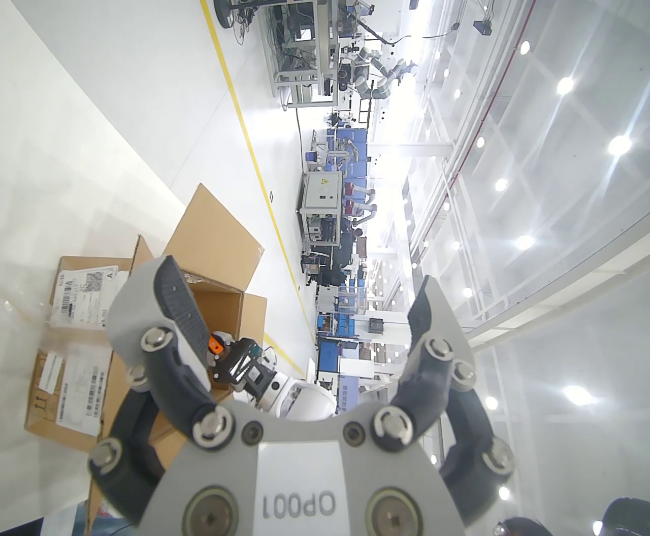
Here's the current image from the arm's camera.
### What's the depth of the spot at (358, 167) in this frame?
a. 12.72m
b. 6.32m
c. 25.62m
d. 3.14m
b

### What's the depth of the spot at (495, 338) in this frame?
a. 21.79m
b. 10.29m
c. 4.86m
c

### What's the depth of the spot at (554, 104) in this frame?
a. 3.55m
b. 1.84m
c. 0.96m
a

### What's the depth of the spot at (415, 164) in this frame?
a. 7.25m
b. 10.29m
a

